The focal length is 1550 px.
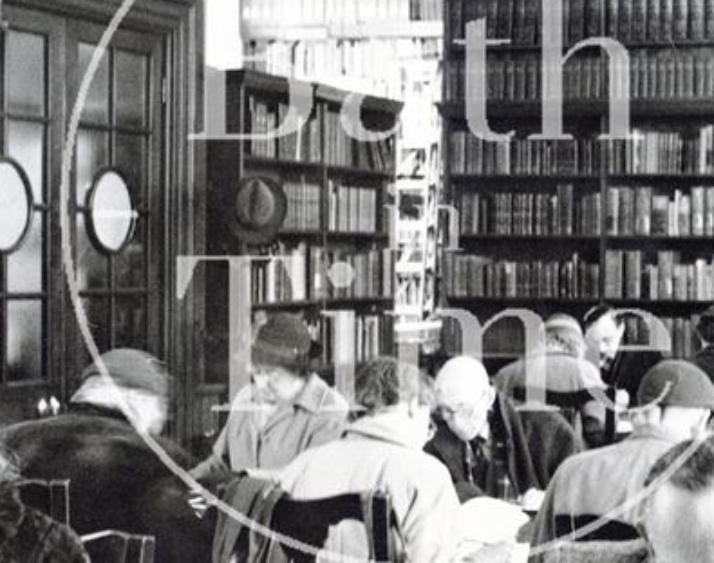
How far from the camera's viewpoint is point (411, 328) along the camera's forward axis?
959cm

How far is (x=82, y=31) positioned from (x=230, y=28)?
3228 millimetres

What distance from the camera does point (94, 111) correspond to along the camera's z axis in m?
6.70

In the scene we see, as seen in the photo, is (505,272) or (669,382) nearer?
(669,382)

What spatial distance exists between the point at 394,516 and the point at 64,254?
11.2 ft

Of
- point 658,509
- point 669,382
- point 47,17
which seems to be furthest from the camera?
point 47,17

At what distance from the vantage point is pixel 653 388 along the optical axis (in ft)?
13.8

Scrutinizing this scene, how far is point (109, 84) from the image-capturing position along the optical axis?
6810 mm

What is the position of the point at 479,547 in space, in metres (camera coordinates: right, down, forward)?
(0.31, 0.67, 3.89)

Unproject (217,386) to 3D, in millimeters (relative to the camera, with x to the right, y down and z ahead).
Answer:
(-673, 507, 7543)

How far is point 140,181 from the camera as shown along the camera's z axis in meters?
7.05

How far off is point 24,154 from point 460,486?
2.45 meters

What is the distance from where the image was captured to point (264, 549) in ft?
11.5

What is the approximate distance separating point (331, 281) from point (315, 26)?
1.88m

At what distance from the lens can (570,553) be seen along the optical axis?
8.16 feet

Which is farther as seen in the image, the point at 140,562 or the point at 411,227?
the point at 411,227

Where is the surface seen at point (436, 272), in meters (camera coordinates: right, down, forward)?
(0.49, -0.06, 9.60)

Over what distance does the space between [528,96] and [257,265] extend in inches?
80.4

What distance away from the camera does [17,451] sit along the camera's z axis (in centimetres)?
406

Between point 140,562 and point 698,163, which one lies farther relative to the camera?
point 698,163

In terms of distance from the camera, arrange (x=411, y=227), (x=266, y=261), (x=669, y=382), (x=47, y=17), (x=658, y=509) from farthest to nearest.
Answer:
(x=411, y=227), (x=266, y=261), (x=47, y=17), (x=669, y=382), (x=658, y=509)

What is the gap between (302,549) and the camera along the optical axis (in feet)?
10.5

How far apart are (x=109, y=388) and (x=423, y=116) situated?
17.6 ft
